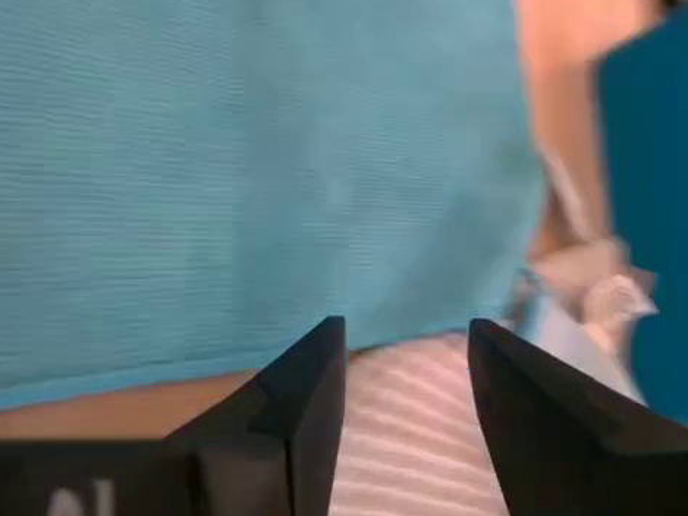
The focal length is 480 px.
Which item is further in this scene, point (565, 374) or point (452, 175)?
point (452, 175)

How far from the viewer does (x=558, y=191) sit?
0.774 feet

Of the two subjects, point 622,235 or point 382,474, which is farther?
point 622,235

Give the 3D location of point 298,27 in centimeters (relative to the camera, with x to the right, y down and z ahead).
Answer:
(-1.4, -7.2, 14.9)

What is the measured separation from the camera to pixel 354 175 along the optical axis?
0.511 feet

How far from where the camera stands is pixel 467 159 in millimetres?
196

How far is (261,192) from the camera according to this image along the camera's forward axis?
133 millimetres

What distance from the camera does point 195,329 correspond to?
0.383 feet

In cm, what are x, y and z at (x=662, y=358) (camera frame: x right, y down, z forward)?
(18.6, 5.9, 26.6)

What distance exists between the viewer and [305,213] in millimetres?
141

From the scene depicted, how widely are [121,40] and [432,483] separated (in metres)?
0.153

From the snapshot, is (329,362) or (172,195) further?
(172,195)

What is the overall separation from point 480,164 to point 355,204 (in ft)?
0.250

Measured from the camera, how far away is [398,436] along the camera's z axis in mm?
143

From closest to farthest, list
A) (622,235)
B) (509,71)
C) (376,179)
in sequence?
1. (376,179)
2. (509,71)
3. (622,235)

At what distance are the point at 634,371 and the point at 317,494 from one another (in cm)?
27.7

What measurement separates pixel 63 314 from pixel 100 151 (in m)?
0.037

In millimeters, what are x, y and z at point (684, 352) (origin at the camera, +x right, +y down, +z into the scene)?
(192, 53, 256)

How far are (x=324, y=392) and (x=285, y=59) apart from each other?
0.109 meters

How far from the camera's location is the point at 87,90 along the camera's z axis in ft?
0.357

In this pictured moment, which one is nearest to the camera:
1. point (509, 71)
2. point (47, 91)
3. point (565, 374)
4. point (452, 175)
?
point (565, 374)

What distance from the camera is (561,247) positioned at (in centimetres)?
23.4

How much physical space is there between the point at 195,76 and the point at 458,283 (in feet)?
0.342
